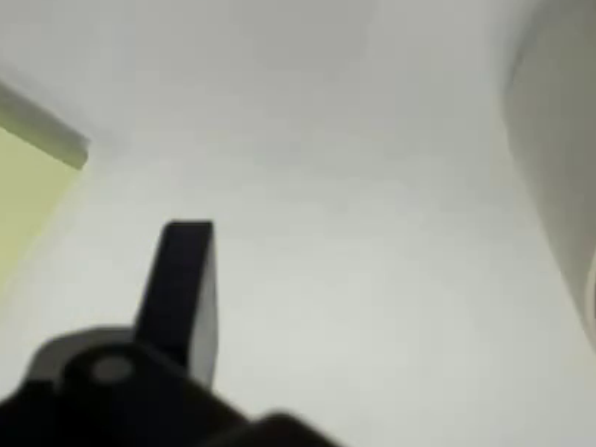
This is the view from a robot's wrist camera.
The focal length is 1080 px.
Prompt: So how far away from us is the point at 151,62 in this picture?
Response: Its depth is about 11.9 inches.

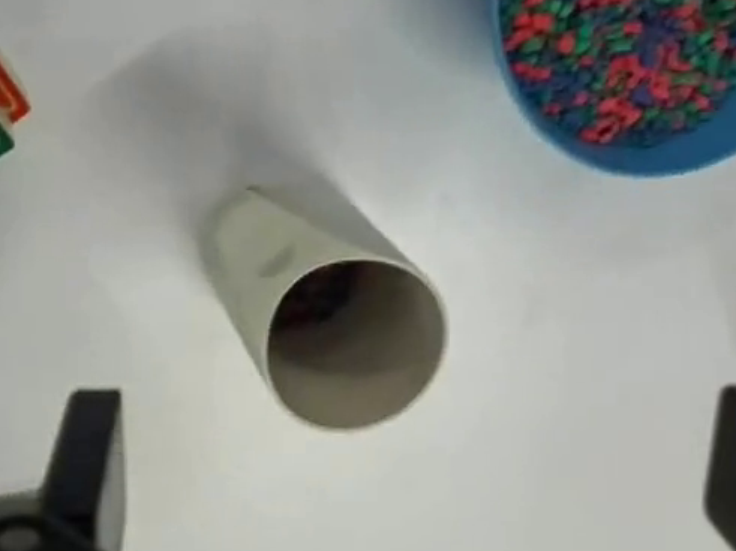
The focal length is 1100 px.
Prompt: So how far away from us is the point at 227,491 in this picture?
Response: Its depth is about 22.6 inches.

